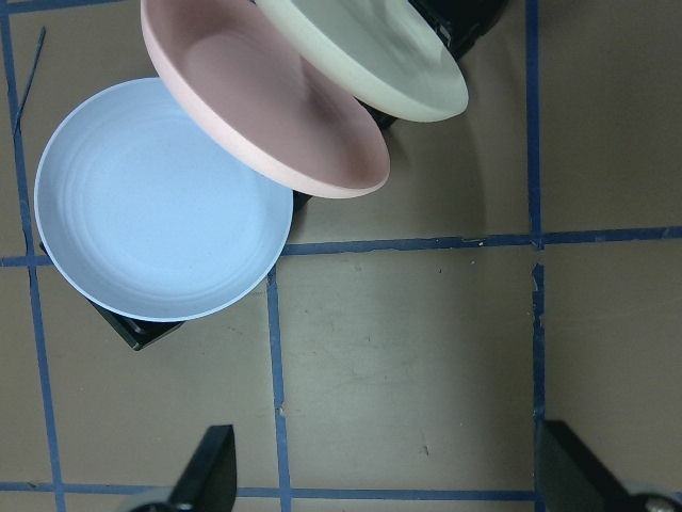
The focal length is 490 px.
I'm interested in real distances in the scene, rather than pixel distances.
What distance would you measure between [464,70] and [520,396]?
0.956 ft

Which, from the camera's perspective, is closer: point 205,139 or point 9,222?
point 205,139

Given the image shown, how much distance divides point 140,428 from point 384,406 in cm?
24.4

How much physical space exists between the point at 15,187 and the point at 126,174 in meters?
0.139

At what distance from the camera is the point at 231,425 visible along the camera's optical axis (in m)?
0.481

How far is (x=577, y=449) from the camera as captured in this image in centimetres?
12.6

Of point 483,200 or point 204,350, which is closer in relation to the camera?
point 483,200

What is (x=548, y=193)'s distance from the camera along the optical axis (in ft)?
1.395

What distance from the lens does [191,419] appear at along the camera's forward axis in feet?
1.592

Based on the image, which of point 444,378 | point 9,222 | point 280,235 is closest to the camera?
point 280,235

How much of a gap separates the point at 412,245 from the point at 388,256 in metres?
0.024

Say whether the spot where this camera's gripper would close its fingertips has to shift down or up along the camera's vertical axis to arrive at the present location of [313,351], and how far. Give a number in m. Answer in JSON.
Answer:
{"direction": "down", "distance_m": 0.030}

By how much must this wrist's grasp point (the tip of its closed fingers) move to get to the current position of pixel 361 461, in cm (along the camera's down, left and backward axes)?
(13.6, -0.5, -30.9)

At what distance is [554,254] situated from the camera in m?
0.430

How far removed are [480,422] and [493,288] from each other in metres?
0.125

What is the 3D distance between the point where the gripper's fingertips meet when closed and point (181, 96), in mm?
204

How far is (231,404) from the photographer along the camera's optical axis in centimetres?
47.9

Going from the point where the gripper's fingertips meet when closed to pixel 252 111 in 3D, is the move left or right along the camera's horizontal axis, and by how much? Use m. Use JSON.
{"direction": "left", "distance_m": 0.074}

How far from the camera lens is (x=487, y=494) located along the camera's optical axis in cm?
45.8

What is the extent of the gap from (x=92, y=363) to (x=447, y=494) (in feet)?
1.204

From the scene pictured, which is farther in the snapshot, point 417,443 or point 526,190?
point 417,443

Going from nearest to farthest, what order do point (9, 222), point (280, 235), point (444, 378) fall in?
point (280, 235) < point (444, 378) < point (9, 222)

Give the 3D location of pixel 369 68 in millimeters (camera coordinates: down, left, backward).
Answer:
(-101, -13, -263)

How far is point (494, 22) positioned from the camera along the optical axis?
408 mm

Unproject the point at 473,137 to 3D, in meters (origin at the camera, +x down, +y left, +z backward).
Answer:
(-0.105, -0.112, -0.427)

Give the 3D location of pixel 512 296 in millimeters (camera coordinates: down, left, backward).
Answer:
(34, -149, -438)

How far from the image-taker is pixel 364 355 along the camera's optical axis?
0.459 meters
